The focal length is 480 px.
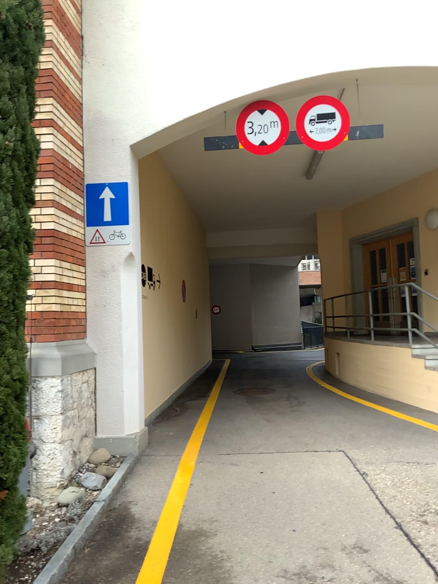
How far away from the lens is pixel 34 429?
13.9ft

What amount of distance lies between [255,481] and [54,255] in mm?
2767

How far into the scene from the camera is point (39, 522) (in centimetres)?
348

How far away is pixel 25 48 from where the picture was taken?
2.74 meters

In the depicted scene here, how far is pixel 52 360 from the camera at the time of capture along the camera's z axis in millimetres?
4359

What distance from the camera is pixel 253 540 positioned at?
3.25m

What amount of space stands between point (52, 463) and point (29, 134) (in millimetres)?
2933

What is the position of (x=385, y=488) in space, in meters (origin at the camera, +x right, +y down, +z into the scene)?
(1.38, 1.67, 4.00)

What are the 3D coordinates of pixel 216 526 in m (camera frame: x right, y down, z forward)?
(-0.01, 1.73, 3.46)

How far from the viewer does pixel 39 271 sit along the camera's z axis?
177 inches

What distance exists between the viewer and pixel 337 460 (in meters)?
4.64

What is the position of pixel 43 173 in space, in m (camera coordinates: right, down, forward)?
(-1.63, -1.05, 4.52)

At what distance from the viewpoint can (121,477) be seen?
4.43m

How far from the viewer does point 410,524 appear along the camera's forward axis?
338 cm

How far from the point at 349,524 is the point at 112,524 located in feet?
5.64
